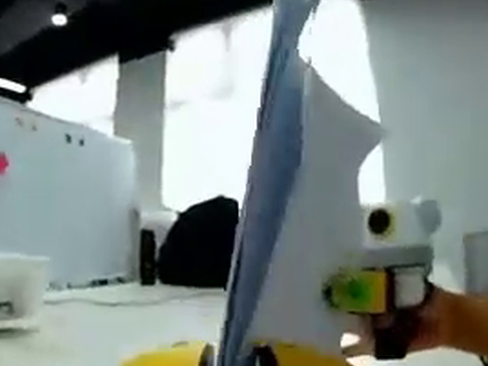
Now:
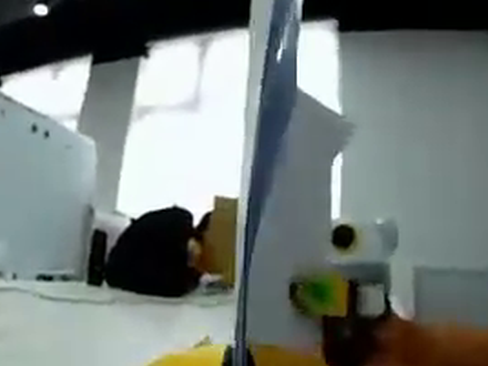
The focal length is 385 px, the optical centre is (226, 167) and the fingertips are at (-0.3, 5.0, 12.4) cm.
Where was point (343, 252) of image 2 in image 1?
[379, 237]
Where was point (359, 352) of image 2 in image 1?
[404, 336]
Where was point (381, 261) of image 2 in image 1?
[421, 242]
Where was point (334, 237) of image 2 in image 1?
[369, 222]
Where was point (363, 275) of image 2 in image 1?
[402, 260]
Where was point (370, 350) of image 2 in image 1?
[416, 332]
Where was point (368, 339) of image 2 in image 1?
[414, 321]
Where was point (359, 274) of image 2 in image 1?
[398, 258]
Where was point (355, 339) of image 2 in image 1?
[399, 326]
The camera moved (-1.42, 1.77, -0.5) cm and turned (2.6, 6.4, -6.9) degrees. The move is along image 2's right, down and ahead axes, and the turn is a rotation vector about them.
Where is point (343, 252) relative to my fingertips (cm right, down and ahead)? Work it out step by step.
Same point in image 1: (379, 237)
Lens distortion: too large to triangulate
Estimated depth: about 31.6 cm
Right of the camera: about 10.0 cm
Down from the camera: about 7.3 cm
From the fingertips = (right, down, depth) - fingertips = (10.0, 7.3, 31.6) - (-0.3, 5.0, 12.4) = (10.3, 2.3, 19.2) cm
If I closed now, would that point be between the fingertips? no
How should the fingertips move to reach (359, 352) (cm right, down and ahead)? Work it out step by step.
Same point in image 1: (404, 336)
Lens distortion: too large to triangulate
Estimated depth: about 28.7 cm
Right of the camera: about 11.3 cm
Down from the camera: about 15.7 cm
From the fingertips = (right, down, depth) - fingertips = (11.3, 15.7, 28.7) - (-0.3, 5.0, 12.4) = (11.6, 10.7, 16.3) cm
If I closed now, would that point be between the fingertips? no
